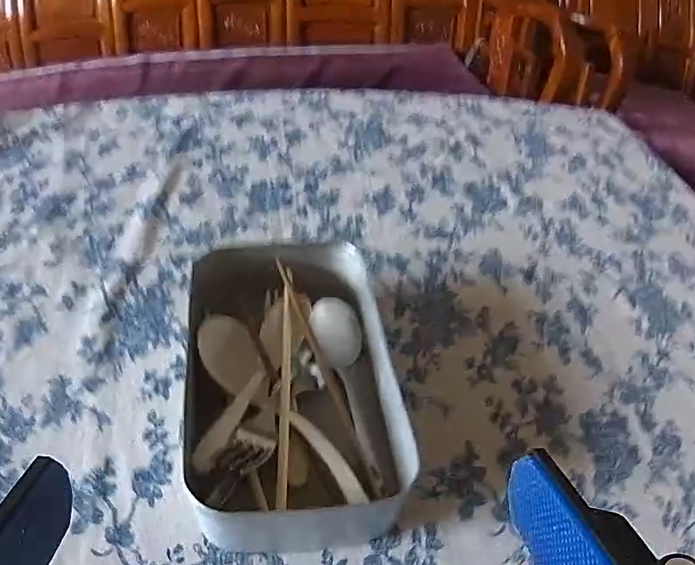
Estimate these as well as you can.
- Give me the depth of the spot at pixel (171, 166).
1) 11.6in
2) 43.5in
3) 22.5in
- 3)
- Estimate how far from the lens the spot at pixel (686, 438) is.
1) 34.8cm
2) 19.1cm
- 1)
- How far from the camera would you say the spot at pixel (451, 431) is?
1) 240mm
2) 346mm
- 2)
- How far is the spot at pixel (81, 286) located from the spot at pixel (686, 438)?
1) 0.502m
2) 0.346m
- 1)
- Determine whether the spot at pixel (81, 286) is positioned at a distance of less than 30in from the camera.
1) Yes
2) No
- 1)
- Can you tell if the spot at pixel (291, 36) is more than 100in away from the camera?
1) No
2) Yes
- 1)
